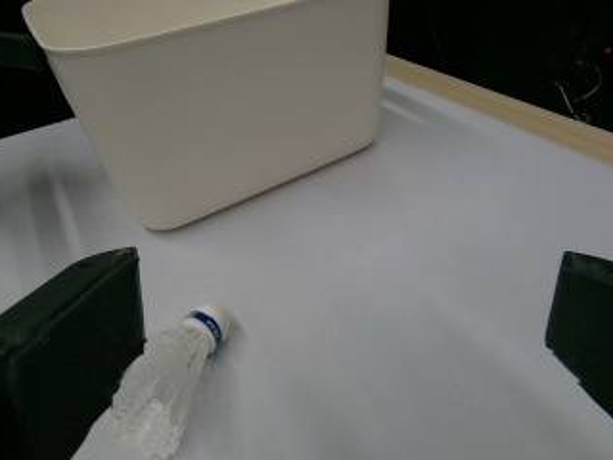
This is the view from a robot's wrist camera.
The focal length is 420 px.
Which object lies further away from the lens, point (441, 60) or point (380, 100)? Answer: point (441, 60)
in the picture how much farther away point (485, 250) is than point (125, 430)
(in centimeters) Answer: roughly 10.5 centimetres
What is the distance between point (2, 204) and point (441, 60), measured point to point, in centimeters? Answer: roughly 150.9 centimetres
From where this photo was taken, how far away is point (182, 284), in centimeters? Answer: roughly 29.0 centimetres
